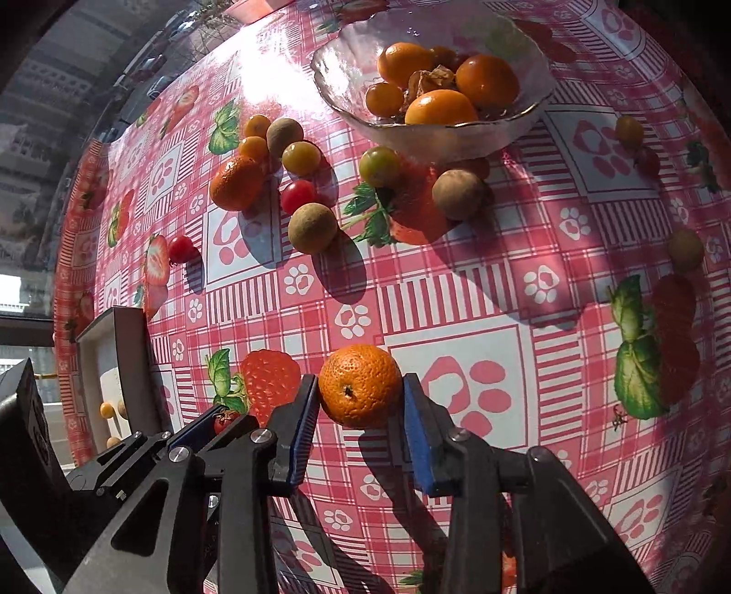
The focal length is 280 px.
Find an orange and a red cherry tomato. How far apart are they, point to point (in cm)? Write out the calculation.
Orange: at (361, 384), depth ≈ 10.6 cm
Red cherry tomato: at (300, 193), depth ≈ 14.4 cm
Gap across the image ≈ 9.9 cm
Depth gap = 14.4 − 10.6 = 3.8 cm
Straight-line distance = √(gap across the image² + depth gap²) = √(9.9² + 3.8²) = 10.6 cm
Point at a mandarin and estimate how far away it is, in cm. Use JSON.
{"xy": [493, 89], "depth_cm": 9.7}
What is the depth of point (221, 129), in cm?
20.2
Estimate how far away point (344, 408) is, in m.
0.106
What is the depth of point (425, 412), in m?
0.090
